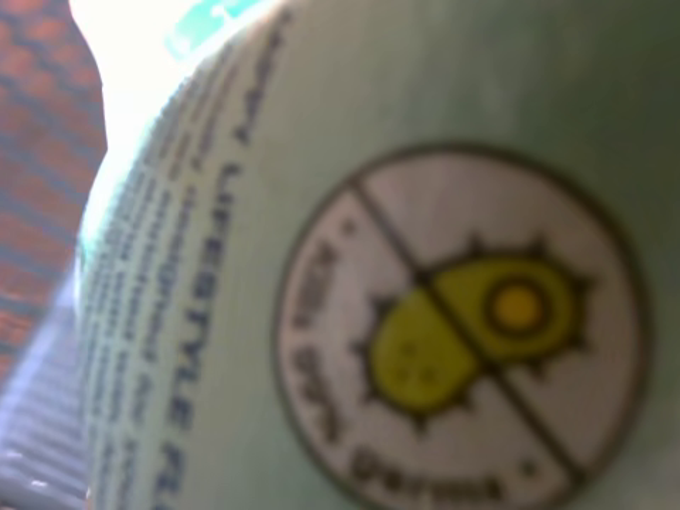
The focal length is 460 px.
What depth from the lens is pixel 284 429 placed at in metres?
0.054

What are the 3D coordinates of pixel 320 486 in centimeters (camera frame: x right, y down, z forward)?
(-0.2, 2.7, 5.3)

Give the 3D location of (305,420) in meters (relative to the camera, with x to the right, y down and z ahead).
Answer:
(-0.004, 0.019, 0.054)

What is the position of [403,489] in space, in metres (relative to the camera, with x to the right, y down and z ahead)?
(0.007, 0.027, 0.051)

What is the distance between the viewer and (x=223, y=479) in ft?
0.185

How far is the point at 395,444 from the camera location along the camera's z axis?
52 millimetres

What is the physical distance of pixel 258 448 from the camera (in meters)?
0.055

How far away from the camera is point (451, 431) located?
0.050m

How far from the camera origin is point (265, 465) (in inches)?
2.15

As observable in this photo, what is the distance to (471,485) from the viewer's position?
5.0 cm

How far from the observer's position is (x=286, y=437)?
2.14 inches

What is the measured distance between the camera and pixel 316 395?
0.174 feet
